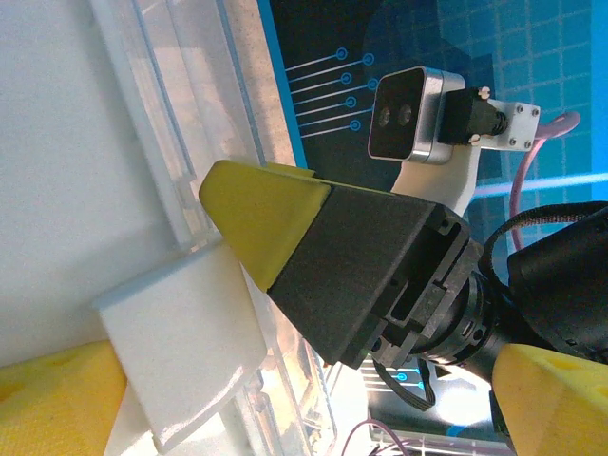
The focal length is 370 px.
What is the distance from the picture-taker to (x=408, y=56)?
0.539 m

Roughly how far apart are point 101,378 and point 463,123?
15.7 cm

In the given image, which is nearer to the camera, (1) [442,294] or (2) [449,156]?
(1) [442,294]

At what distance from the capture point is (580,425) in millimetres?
65

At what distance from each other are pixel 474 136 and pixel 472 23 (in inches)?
17.46

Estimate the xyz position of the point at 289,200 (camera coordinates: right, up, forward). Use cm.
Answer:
(-0.5, 0.8, 11.6)

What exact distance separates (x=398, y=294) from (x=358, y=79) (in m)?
0.524

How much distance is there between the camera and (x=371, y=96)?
575 millimetres

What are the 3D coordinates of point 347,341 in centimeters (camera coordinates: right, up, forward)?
(1.3, -3.4, 11.1)

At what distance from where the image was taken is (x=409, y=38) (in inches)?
20.88

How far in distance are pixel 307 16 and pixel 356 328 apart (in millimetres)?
578

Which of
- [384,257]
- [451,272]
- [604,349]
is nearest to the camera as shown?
[384,257]

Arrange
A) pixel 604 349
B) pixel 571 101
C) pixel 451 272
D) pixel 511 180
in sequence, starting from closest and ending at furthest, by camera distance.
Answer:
pixel 451 272 < pixel 604 349 < pixel 571 101 < pixel 511 180

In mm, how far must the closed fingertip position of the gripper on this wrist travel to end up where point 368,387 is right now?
768

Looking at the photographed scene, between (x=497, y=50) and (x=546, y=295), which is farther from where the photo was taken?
(x=497, y=50)

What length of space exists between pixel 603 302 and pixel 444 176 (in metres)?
0.083

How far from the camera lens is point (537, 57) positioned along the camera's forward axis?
0.487 metres

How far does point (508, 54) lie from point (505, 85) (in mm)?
39

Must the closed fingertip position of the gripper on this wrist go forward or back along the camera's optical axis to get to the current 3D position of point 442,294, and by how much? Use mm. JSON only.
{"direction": "forward", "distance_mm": 40}

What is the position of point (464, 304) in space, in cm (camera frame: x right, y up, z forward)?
(7.3, -3.5, 16.8)

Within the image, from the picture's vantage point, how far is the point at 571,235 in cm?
16.4

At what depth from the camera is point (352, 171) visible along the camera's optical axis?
0.627 m

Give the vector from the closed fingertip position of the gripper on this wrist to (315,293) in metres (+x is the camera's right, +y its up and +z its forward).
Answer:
(0.002, 0.014, 0.020)

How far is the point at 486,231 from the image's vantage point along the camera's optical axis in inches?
23.23

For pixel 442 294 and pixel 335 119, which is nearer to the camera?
pixel 442 294

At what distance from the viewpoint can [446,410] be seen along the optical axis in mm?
743

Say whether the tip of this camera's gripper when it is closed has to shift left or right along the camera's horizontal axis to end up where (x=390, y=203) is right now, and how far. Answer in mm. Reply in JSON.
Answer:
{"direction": "right", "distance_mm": 24}
